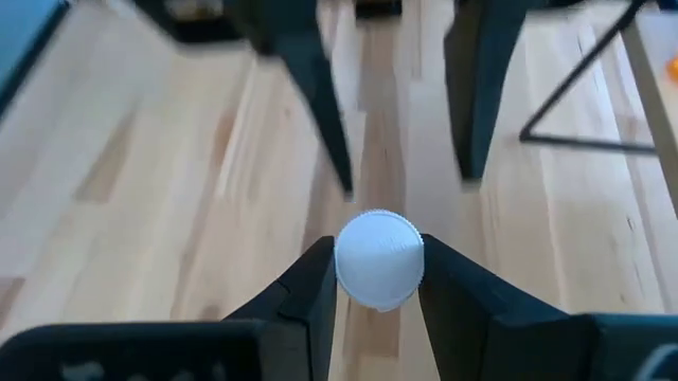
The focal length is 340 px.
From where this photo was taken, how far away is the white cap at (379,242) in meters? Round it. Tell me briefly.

0.09 meters.

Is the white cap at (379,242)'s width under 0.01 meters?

no

